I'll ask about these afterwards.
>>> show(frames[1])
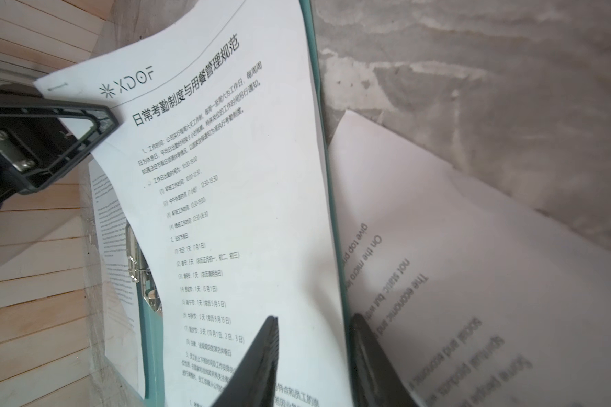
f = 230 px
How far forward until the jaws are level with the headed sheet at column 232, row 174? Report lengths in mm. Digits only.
75

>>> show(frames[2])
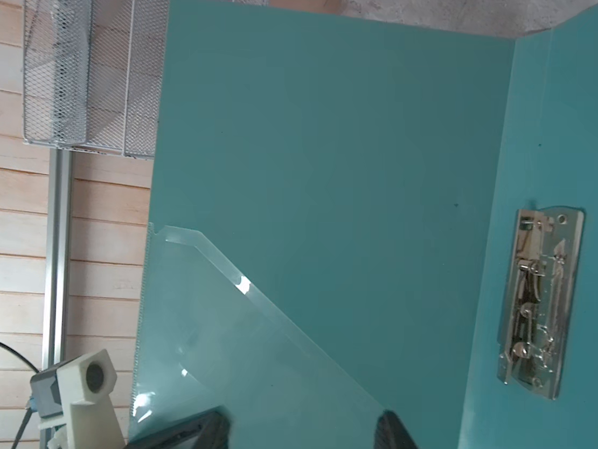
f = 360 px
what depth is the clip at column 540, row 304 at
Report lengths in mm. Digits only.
207

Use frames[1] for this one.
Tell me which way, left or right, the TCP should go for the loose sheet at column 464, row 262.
right

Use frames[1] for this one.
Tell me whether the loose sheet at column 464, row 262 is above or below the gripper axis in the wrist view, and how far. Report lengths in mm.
38 up

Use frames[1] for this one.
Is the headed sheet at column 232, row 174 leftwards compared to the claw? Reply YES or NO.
YES

